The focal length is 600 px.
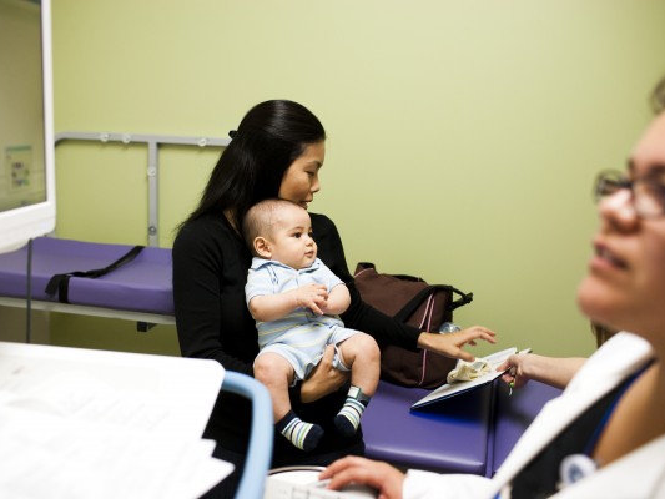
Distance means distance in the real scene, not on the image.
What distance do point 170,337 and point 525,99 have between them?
170 cm

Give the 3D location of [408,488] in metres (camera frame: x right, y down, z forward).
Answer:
(0.13, 0.40, 1.00)

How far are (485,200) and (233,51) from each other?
3.68 ft

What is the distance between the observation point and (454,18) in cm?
218

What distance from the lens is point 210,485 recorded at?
60 centimetres

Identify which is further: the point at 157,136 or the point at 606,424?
the point at 157,136

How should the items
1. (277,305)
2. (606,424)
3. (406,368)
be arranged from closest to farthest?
(606,424) → (277,305) → (406,368)

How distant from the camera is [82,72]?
2.44m

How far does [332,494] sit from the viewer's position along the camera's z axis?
949mm

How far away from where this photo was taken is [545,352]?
7.69 feet

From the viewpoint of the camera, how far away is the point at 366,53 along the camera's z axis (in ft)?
7.38

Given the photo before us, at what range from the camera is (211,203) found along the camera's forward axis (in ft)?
4.90

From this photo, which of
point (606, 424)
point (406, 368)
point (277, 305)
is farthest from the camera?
point (406, 368)

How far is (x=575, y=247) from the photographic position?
2263mm

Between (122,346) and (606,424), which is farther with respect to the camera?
(122,346)

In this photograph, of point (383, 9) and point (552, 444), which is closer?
point (552, 444)

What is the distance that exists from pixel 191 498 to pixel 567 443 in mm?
481

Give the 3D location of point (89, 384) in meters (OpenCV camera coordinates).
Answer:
(-0.31, 0.17, 0.77)

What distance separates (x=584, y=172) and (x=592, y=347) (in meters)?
0.67

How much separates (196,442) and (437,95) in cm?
184

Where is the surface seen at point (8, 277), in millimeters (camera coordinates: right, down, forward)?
(-914, 79, 1695)

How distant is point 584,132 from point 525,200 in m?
0.31

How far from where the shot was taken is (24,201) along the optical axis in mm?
978
